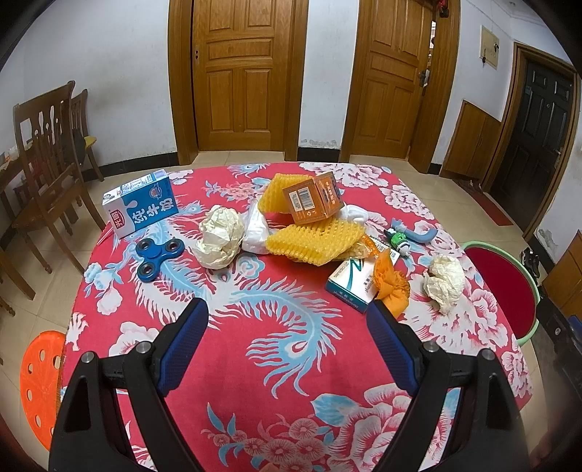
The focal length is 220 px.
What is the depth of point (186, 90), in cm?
135.6
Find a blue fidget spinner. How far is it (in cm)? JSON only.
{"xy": [154, 254], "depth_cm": 23.6}
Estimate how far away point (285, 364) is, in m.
0.17
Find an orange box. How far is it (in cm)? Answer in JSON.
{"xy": [314, 199], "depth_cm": 22.3}
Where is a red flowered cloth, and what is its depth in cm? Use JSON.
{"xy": [287, 382], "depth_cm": 15.9}
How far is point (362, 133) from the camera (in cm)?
183.5
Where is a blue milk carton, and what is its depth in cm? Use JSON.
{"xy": [144, 200], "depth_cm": 26.6}
